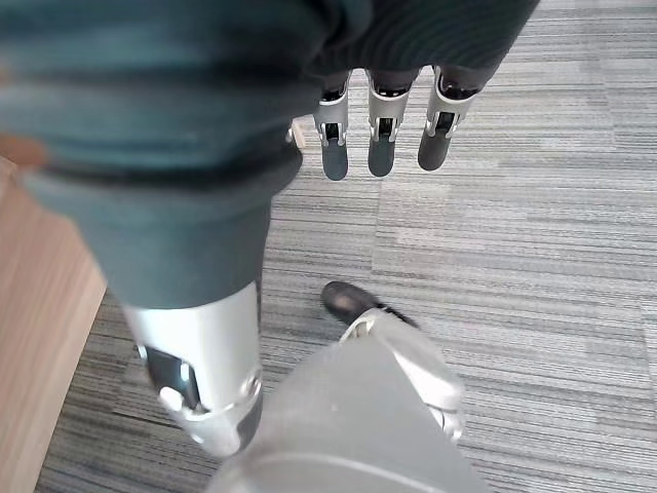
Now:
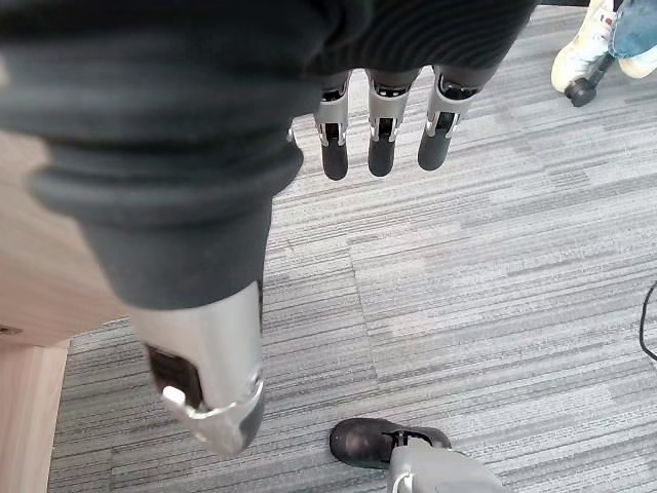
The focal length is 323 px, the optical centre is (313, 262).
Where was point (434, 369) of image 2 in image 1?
[422, 277]
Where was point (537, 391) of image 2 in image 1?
[511, 322]
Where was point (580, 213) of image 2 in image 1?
[631, 180]
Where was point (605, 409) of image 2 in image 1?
[572, 358]
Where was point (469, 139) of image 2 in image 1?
[543, 81]
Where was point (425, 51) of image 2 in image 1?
on the gripper
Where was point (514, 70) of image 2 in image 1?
[623, 20]
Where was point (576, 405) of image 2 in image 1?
[545, 345]
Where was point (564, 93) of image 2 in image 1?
out of view
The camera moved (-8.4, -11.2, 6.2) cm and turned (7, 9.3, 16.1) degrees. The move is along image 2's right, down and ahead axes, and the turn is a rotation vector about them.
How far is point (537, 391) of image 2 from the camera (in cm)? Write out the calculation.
Same point in image 1: (511, 322)
Lens distortion: small
Without the rotation = (511, 322) rotated by (-7, -9.3, -16.1) degrees = (462, 309)
Parallax in y = 309 - 391 = -82 px
Pixels from centre = 309 - 262 = 47 px
Depth = (focal length * move down - pixels from centre * move ahead) / parallax = (323 * (-11.2) - 47 * 6.2) / (-82) = (-3617.6 - 291.4) / (-82) = -3909 / (-82) = 47.7 cm
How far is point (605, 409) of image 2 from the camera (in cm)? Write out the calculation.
Same point in image 1: (572, 358)
Lens distortion: small
Without the rotation = (572, 358) rotated by (-7, -9.3, -16.1) degrees = (521, 325)
Parallax in x = 521 - 605 = -84 px
Pixels from centre = 521 - 313 = 208 px
Depth = (focal length * move right - pixels from centre * move ahead) / parallax = (323 * (-8.4) - 208 * 6.2) / (-84) = (-2713.2 - 1289.6) / (-84) = -4002.8 / (-84) = 47.7 cm
